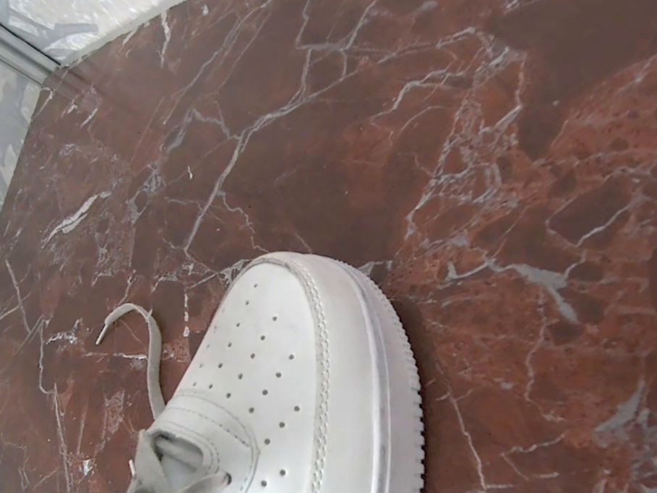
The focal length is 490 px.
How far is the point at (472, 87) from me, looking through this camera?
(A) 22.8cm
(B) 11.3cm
A
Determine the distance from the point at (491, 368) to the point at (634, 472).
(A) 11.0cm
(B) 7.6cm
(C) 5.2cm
C
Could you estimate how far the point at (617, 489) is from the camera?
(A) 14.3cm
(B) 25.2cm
A
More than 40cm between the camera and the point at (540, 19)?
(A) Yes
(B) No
B
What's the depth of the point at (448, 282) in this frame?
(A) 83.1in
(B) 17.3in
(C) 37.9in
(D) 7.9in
D
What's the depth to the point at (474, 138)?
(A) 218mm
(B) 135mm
A
